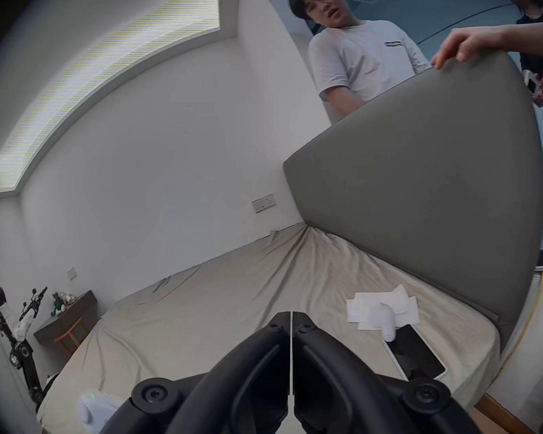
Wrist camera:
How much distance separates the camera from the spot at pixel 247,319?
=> It's about 61.1 centimetres away.
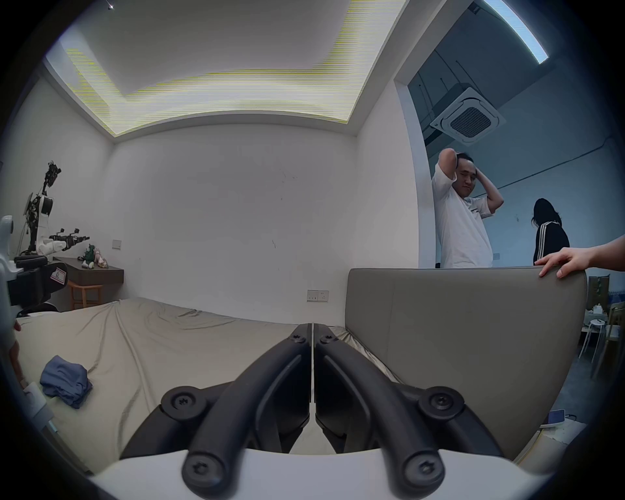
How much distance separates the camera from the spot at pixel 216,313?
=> It's about 139.9 centimetres away.
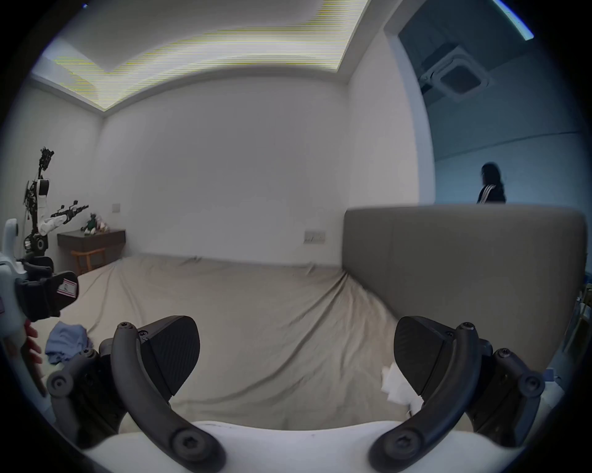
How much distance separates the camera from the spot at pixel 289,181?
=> It's about 141.8 centimetres away.
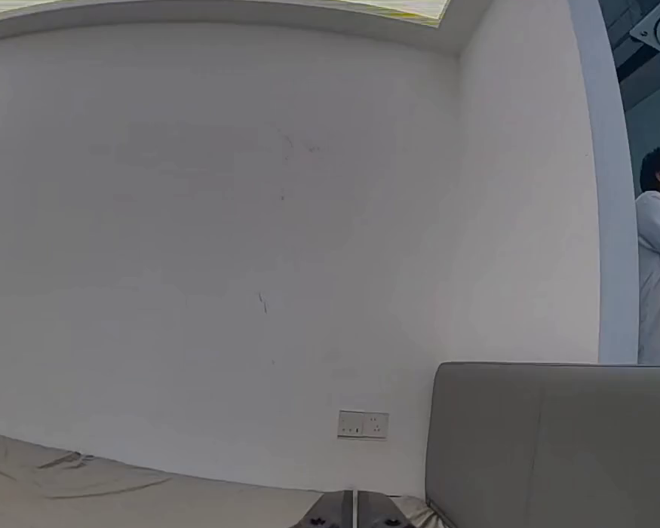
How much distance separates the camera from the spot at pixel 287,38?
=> It's about 177.5 centimetres away.
